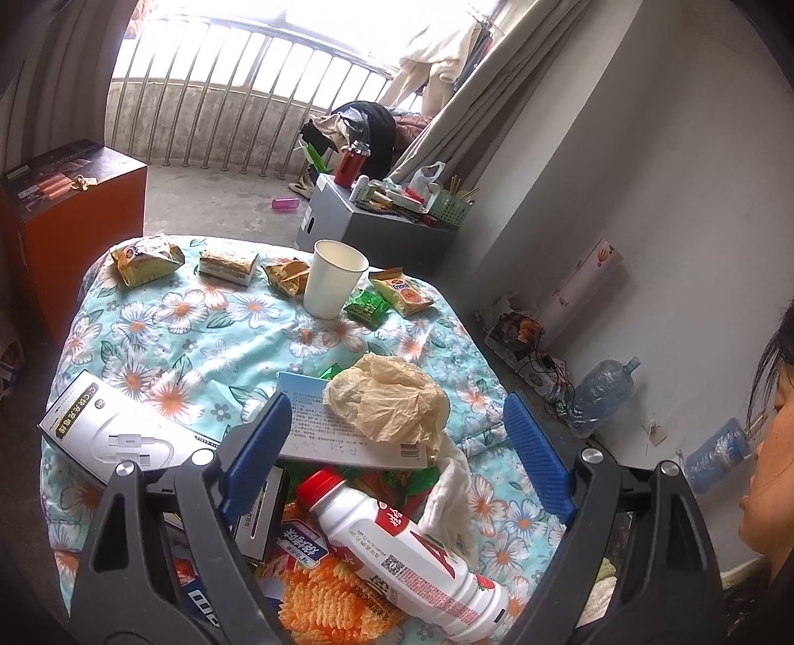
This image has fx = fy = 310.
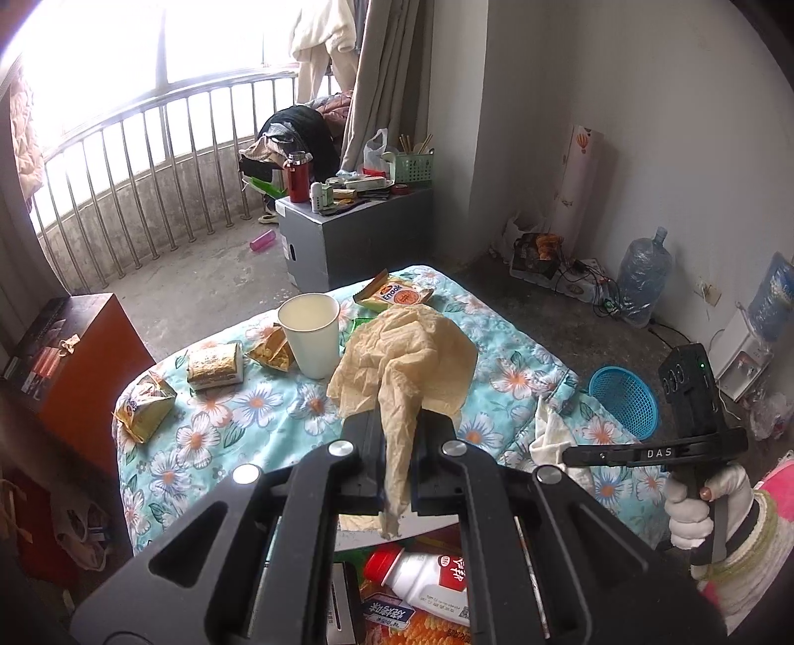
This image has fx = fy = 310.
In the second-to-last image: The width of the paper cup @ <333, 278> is 5.9 cm.
